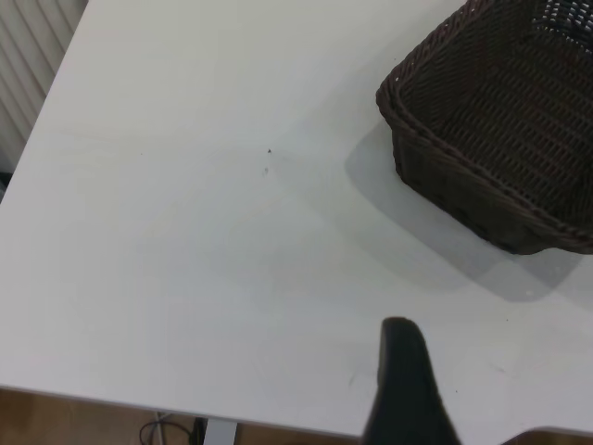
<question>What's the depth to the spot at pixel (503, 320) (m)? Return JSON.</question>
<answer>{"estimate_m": 0.414}</answer>
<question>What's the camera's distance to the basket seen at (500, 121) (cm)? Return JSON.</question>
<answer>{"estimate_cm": 50.7}</answer>
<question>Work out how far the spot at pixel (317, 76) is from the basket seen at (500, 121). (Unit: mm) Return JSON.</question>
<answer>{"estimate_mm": 172}</answer>
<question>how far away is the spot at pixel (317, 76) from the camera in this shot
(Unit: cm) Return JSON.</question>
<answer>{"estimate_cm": 53.7}</answer>
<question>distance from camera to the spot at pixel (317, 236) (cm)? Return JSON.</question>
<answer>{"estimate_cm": 44.6}</answer>
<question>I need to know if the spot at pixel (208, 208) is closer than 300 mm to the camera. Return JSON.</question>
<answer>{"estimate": false}</answer>
